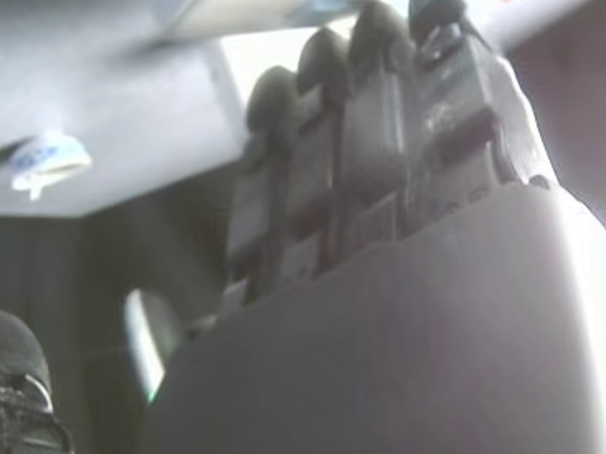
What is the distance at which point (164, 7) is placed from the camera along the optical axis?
0.12m

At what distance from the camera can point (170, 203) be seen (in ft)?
2.44

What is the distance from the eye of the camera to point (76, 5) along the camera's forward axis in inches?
6.56

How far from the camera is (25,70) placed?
0.655 ft

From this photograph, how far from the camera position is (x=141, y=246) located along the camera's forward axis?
0.72 meters

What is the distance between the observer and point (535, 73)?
71.0 centimetres

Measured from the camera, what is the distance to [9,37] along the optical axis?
16.9 cm

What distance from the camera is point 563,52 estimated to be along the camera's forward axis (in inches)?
26.93

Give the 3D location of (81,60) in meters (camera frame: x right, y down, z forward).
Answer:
(-0.089, -0.067, 0.211)

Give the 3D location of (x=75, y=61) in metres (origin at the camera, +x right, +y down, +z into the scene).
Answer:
(-0.091, -0.066, 0.210)

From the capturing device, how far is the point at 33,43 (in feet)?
0.59
